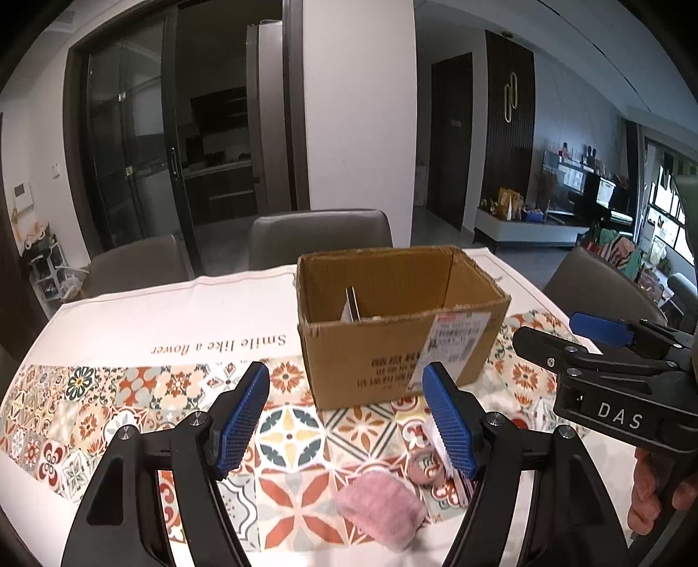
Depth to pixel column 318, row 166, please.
125.7 centimeters

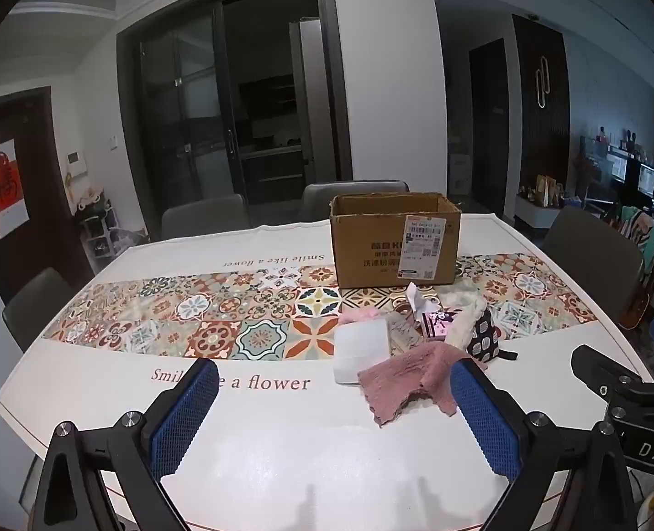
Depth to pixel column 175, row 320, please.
51.6 centimeters

